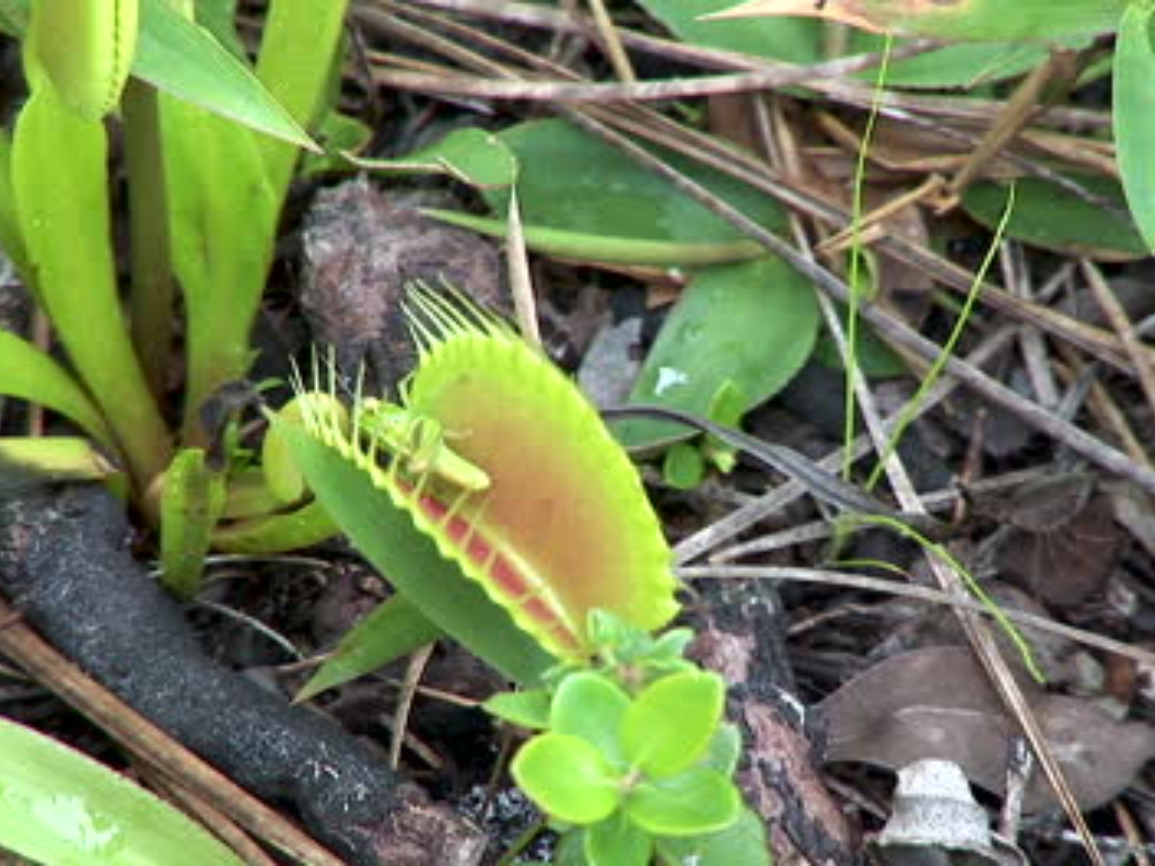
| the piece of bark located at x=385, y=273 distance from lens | 8 inches |
